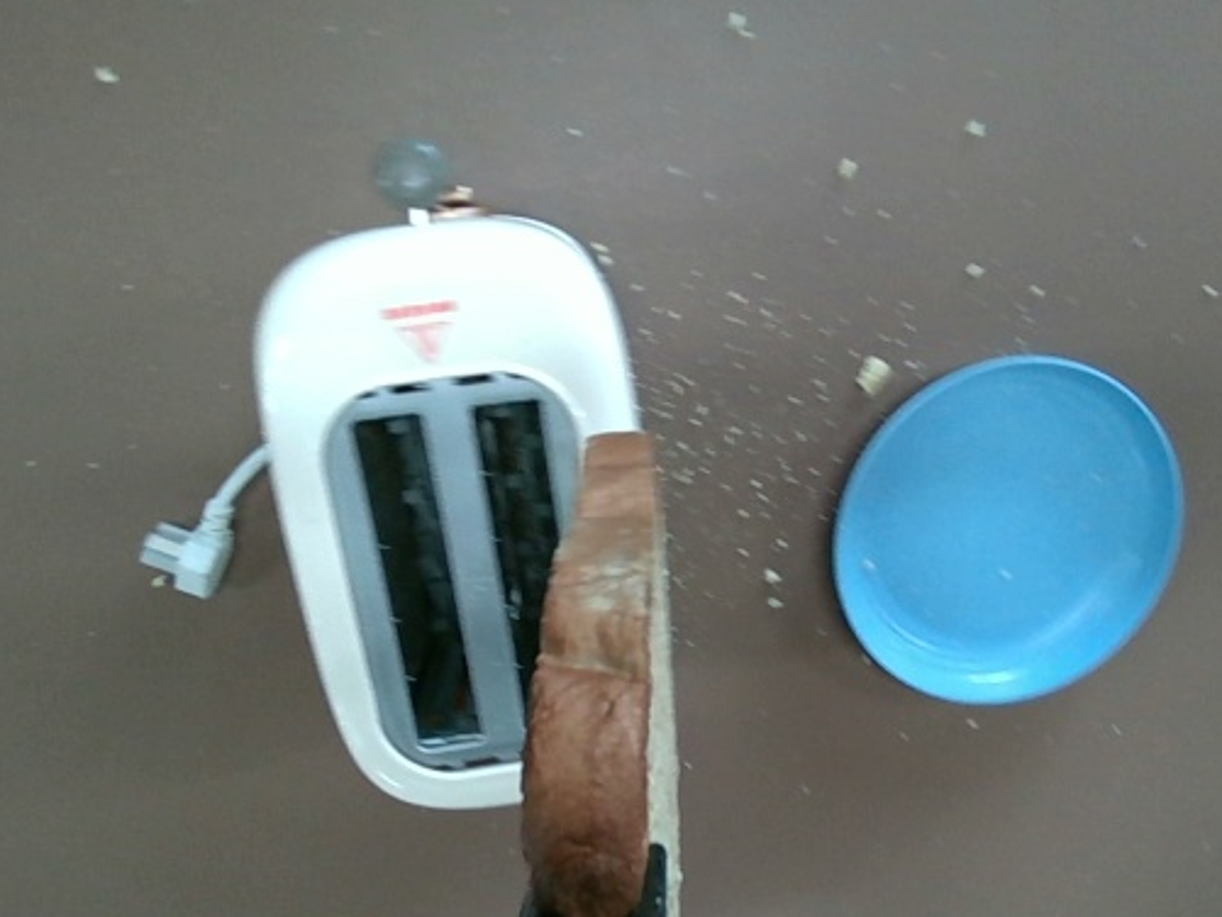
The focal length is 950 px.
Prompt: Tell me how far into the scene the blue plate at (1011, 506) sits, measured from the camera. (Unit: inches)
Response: 20.7

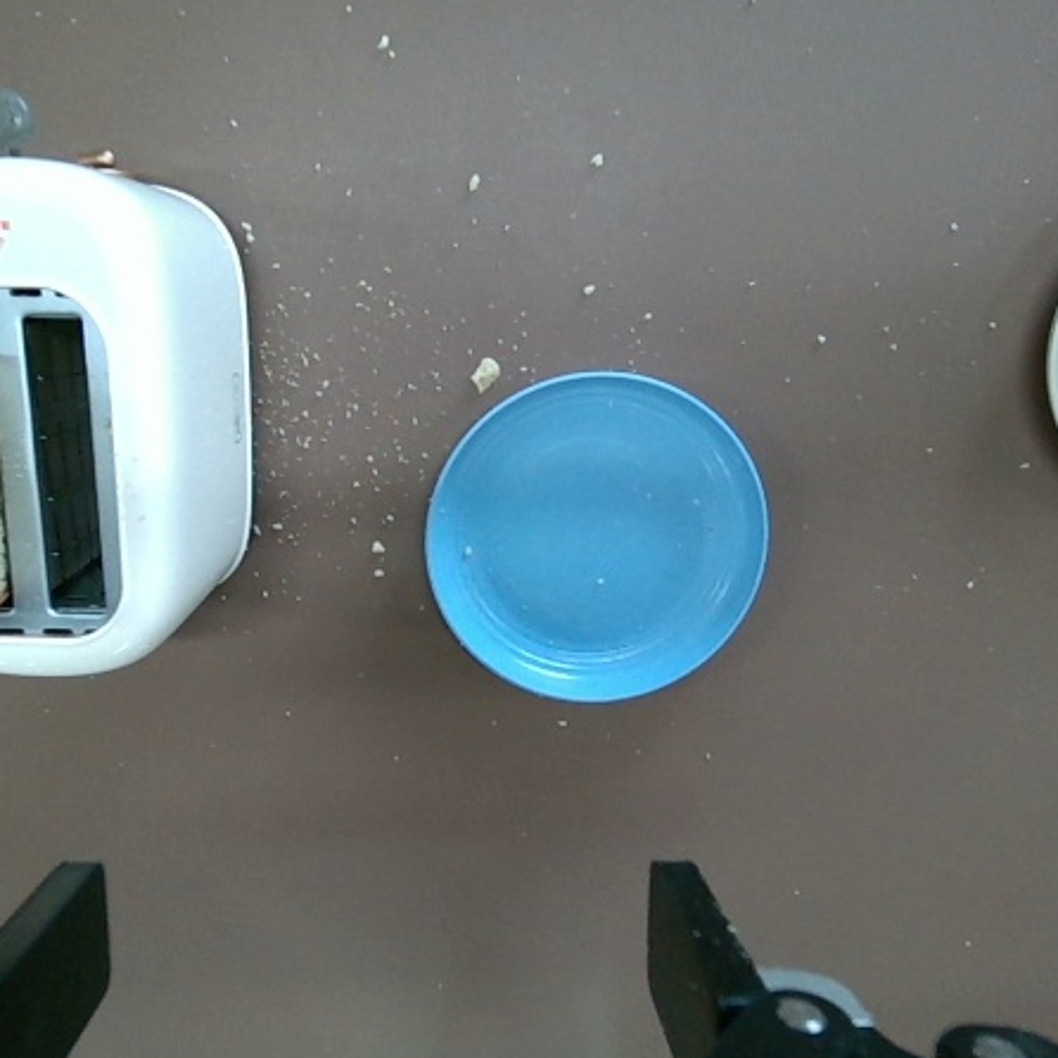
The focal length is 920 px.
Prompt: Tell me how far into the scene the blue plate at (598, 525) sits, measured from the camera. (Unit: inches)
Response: 21.5

